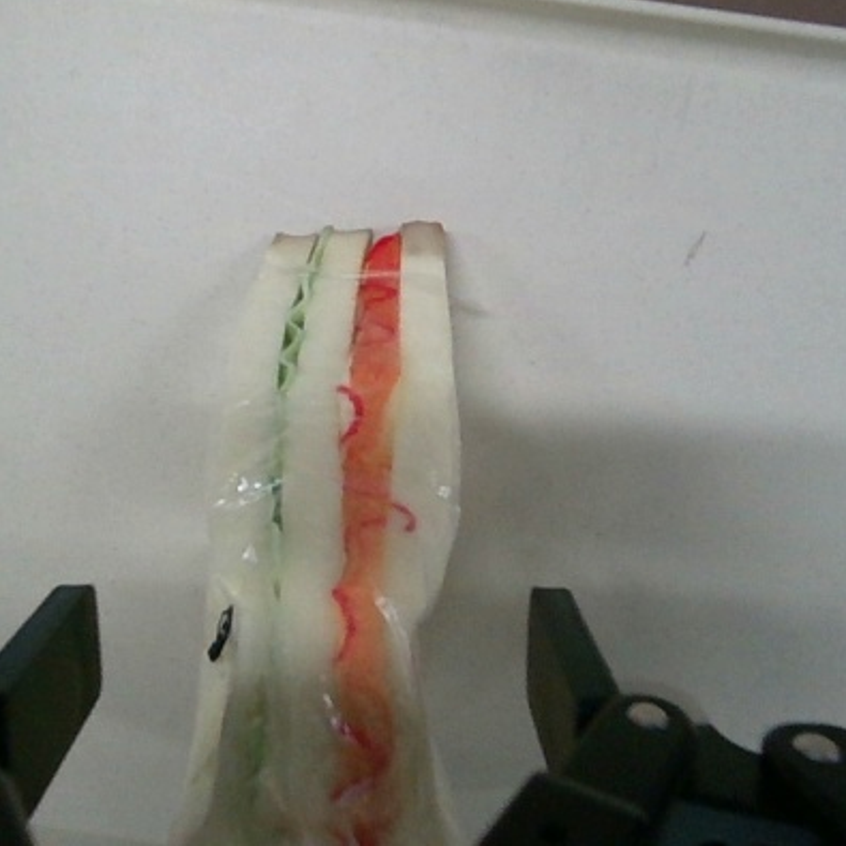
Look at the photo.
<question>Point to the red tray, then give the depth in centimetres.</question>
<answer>I can't spot any red tray.</answer>
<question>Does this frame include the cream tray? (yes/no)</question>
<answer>yes</answer>
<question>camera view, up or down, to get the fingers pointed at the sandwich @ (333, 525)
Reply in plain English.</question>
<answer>Head up to aim at the sandwich @ (333, 525).</answer>
